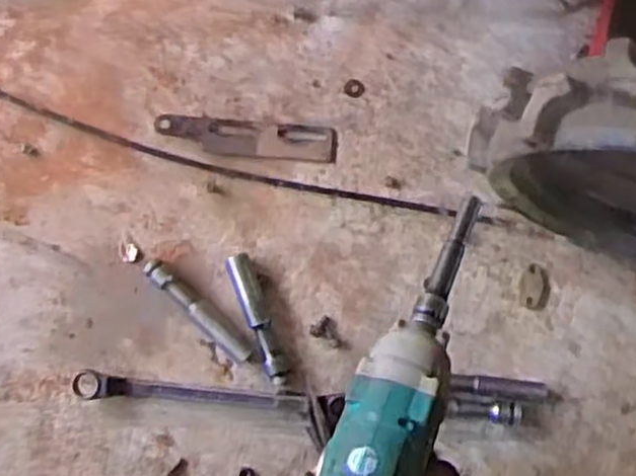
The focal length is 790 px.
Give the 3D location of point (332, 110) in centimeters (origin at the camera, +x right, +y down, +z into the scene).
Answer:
(1.4, -12.6, 78.5)

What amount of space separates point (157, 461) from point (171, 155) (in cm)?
29.5

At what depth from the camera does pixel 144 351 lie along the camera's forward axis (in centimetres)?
75.9

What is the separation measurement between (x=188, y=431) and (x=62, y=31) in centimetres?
40.4

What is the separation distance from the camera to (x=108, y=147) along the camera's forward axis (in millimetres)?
764

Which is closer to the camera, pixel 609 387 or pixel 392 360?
pixel 392 360

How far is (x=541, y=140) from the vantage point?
0.542 metres

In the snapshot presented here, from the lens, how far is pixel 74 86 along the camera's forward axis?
761 millimetres

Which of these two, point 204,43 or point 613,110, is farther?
point 204,43

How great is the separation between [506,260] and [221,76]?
335 mm

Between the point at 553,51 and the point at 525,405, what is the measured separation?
1.168ft

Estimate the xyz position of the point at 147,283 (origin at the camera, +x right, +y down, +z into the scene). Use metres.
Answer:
(-0.164, 0.043, 0.761)

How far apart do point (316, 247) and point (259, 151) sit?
11.0 centimetres

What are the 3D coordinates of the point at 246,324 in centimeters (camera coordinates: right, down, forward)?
(-6.7, 8.2, 74.9)

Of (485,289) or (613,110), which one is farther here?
(485,289)

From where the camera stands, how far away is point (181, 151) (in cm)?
76.8

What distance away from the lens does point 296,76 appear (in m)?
0.787

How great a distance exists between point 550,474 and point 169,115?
509 mm

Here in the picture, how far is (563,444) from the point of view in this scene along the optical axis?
771 mm

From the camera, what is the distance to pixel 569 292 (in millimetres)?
780

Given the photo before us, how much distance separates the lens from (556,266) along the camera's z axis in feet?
2.566
